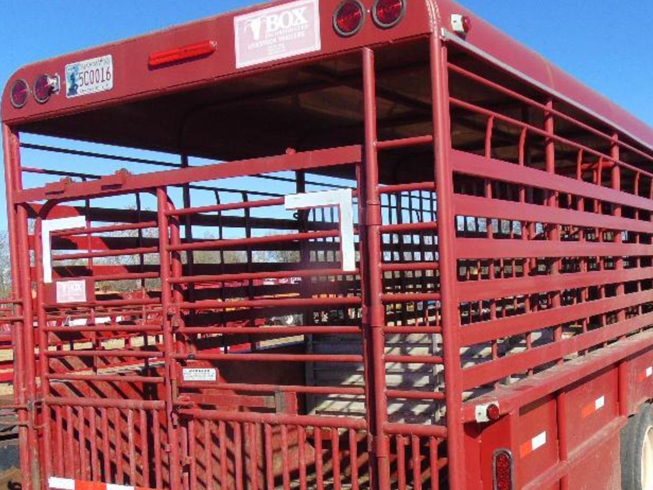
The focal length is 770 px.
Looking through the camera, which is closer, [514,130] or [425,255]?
[514,130]

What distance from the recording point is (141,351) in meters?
3.73

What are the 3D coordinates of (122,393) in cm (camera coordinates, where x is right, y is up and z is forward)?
(-110, -81, 427)

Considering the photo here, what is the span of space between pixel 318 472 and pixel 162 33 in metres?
2.00

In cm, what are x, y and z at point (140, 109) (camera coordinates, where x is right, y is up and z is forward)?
(-96, 70, 423)

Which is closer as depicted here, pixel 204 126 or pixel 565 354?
pixel 565 354

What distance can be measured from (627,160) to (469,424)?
12.2ft

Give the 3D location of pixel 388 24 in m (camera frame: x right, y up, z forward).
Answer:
(0.22, 0.78, 2.81)

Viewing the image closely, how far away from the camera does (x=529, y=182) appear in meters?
3.24

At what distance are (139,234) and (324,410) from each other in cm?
145

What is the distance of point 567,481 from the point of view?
3431 millimetres

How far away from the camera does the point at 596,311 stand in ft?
12.7

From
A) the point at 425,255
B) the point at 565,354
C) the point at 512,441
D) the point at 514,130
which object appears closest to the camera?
the point at 512,441

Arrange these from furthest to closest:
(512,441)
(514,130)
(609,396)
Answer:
(514,130)
(609,396)
(512,441)

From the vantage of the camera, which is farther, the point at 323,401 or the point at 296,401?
the point at 323,401

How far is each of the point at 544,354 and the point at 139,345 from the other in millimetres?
6416

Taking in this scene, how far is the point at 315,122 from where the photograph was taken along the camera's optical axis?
16.4 ft

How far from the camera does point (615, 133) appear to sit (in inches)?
181

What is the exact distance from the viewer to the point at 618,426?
4.31 m

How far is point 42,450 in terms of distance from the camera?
4034 mm

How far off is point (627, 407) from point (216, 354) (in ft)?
8.42

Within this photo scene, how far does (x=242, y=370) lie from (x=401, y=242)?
200 centimetres

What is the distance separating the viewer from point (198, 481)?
4094 millimetres
